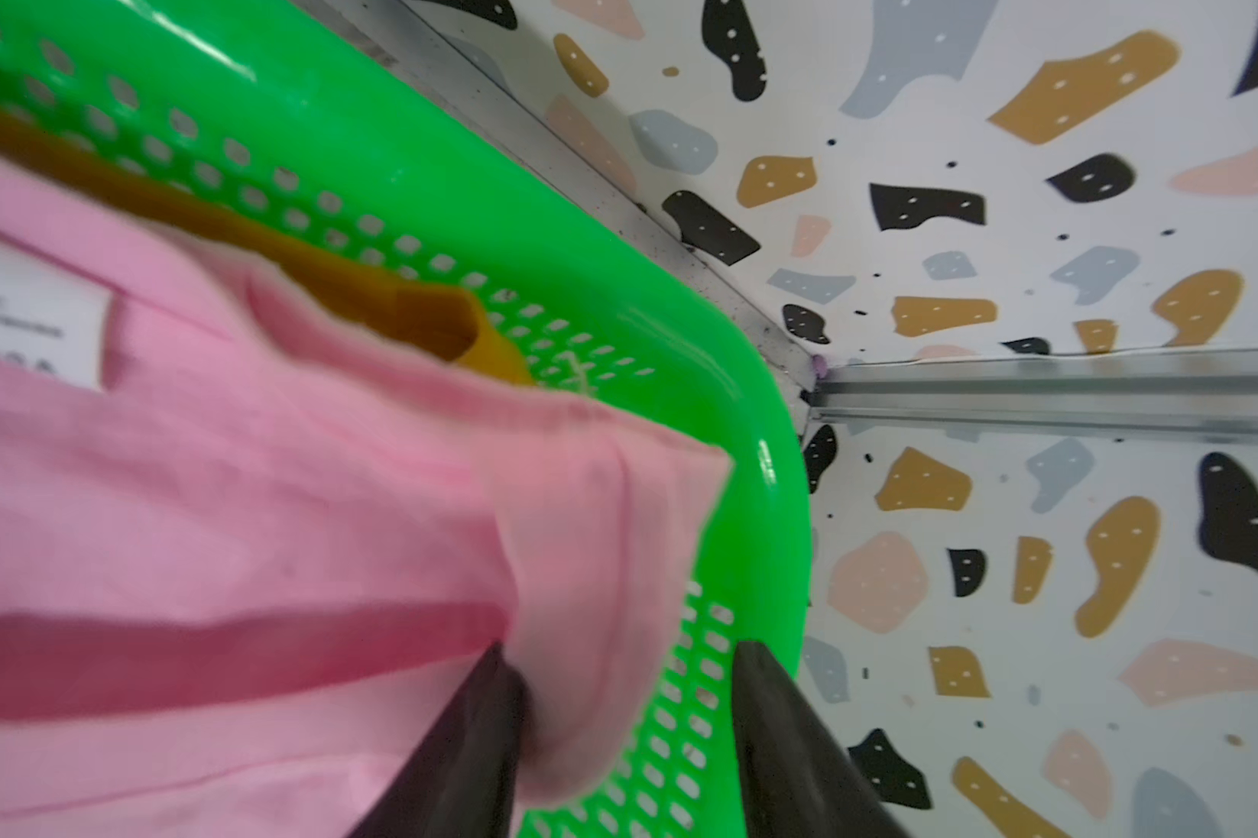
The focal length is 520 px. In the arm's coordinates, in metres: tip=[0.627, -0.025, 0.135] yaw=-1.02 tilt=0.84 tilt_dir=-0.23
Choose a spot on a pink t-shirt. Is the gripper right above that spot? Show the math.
Pink t-shirt: pixel (225, 559)
Spot straight below the gripper: (634, 671)
Offset right in the image ≈ -0.060 m
Offset up in the image ≈ 0.018 m
Image right, in the arm's axes = (cos(yaw), sin(yaw)) = (cos(-1.02), sin(-1.02)) = (0.523, -0.852)
Image up, in the arm's axes = (-sin(yaw), cos(yaw)) = (0.852, 0.523)
Move = offset right · image right + offset up · image up = -0.060 · (0.523, -0.852) + 0.018 · (0.852, 0.523) = (-0.016, 0.061) m
Target = tip + move = (0.627, -0.025) + (-0.016, 0.061) = (0.611, 0.036) m
Distance to move = √((-0.016)² + 0.061²) = 0.063 m
Lined up (within 0.02 m)? 0.063 ≥ 0.02, so no
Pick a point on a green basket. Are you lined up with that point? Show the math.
Green basket: pixel (103, 27)
Spot straight below the gripper: (634, 671)
Offset right in the image ≈ -0.079 m
Offset up in the image ≈ 0.092 m
Image right, in the arm's axes = (cos(yaw), sin(yaw)) = (cos(-1.02), sin(-1.02)) = (0.523, -0.852)
Image up, in the arm's axes = (-sin(yaw), cos(yaw)) = (0.852, 0.523)
Move = offset right · image right + offset up · image up = -0.079 · (0.523, -0.852) + 0.092 · (0.852, 0.523) = (0.037, 0.115) m
Target = tip + move = (0.627, -0.025) + (0.037, 0.115) = (0.664, 0.090) m
Distance to move = √(0.037² + 0.115²) = 0.121 m
Lined up (within 0.02 m)? 0.121 ≥ 0.02, so no
